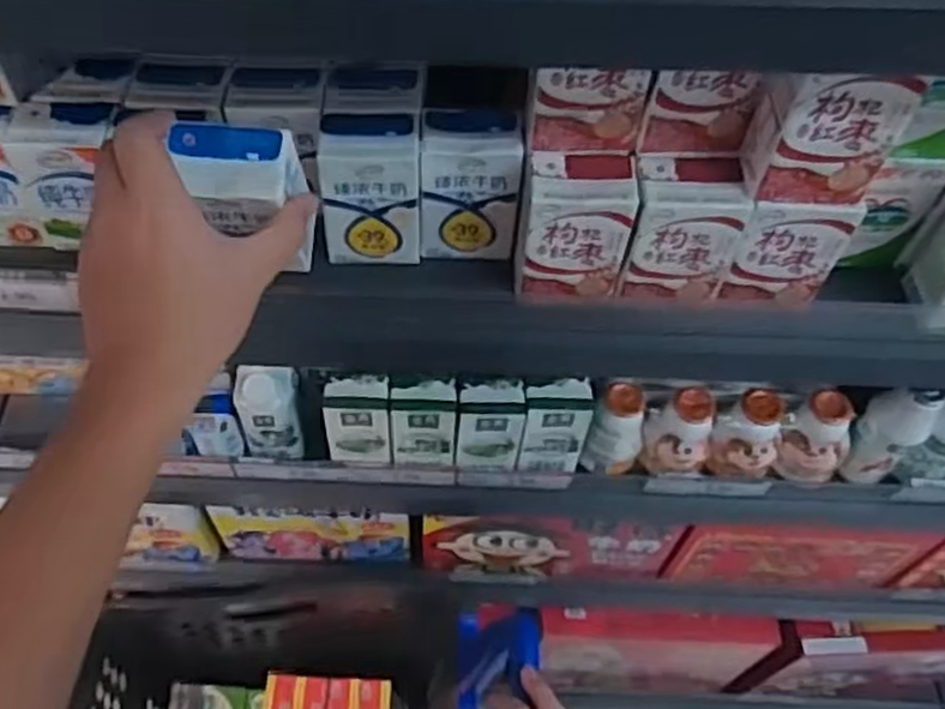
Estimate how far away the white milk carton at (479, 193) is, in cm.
58.5
